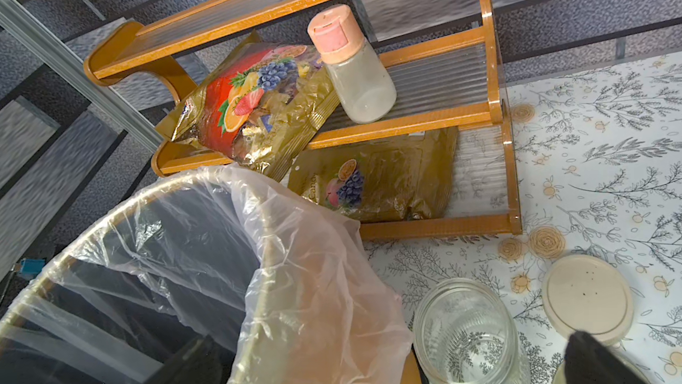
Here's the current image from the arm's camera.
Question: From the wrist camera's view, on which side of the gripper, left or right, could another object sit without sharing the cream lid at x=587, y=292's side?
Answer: left

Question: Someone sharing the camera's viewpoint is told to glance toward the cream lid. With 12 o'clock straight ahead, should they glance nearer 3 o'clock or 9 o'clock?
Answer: 3 o'clock

